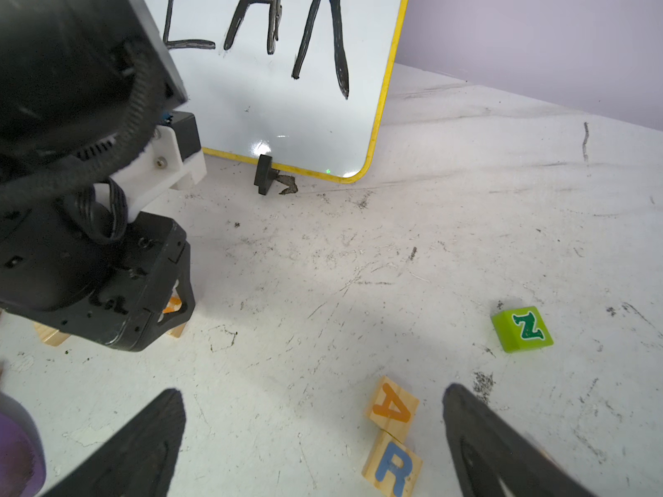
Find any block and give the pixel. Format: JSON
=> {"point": [392, 406]}
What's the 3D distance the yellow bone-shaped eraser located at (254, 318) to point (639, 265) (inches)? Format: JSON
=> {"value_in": null}
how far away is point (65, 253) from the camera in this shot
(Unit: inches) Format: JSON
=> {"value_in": 4.4}
